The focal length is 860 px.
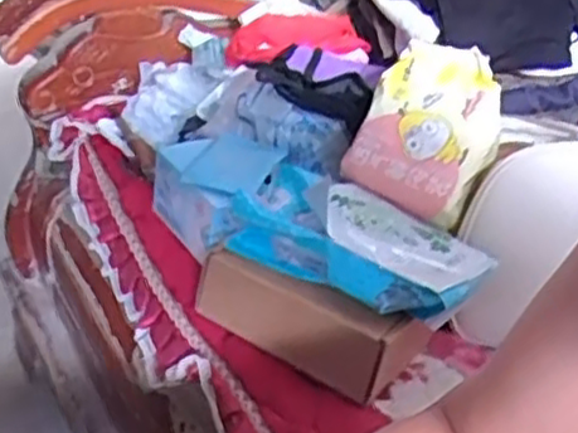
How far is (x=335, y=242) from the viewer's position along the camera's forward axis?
70.8 cm

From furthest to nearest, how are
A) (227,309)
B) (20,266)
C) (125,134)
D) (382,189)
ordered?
(20,266)
(125,134)
(382,189)
(227,309)

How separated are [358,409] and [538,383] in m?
0.373

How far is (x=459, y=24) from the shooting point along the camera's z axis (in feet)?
3.008

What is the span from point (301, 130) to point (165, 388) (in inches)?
11.87

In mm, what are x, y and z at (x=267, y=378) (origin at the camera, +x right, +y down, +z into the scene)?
(-18, 133, 712)

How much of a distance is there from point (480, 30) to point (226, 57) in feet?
1.077

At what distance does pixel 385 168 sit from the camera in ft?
2.676

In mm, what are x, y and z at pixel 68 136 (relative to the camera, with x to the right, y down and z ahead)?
(-272, -99, 1054)

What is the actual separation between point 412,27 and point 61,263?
51.1cm

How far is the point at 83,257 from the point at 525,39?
1.826 feet

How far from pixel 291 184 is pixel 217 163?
0.092m

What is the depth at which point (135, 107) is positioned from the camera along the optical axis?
107.3cm

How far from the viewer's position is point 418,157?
813 mm

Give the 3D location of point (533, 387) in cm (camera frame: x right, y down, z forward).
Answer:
(9.4, 6.5, 33.2)

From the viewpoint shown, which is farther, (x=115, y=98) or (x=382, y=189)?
(x=115, y=98)

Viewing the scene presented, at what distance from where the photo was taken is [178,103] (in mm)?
1061

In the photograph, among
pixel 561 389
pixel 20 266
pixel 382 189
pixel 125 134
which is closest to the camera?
pixel 561 389

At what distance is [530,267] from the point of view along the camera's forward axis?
853 millimetres

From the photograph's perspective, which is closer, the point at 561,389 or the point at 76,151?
the point at 561,389

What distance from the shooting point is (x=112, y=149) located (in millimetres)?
1051

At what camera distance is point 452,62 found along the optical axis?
32.73 inches

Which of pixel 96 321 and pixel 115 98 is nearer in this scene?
pixel 96 321
